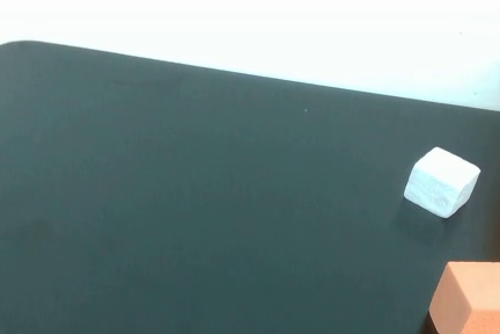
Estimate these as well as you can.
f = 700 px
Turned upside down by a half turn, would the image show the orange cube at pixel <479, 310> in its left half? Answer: yes
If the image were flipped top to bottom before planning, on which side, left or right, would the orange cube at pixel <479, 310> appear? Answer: right
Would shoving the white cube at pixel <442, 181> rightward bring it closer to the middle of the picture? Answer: no
